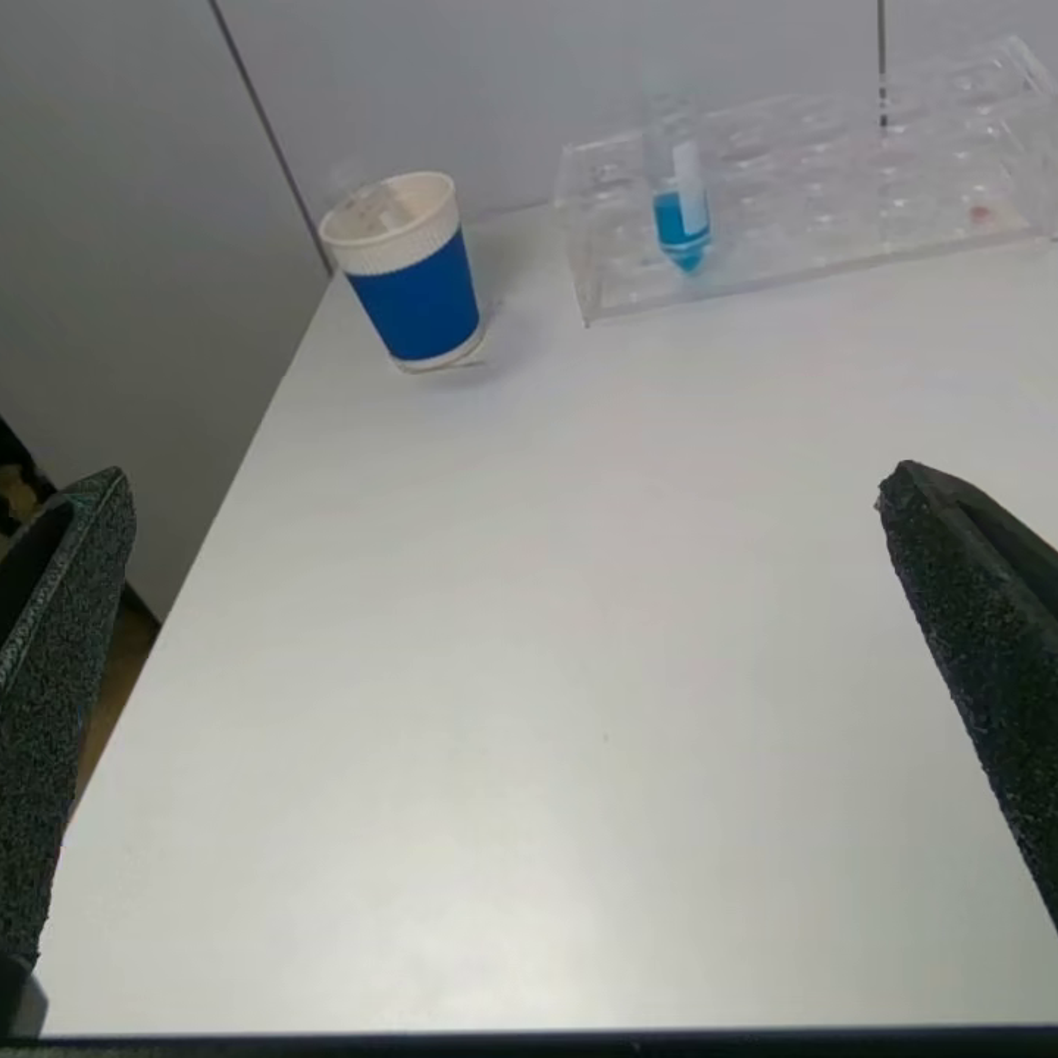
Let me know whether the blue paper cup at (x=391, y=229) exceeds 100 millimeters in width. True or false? False
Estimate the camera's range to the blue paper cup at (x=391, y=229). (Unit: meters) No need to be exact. 0.54 meters
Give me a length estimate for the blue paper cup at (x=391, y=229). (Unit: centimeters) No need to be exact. 12 centimeters
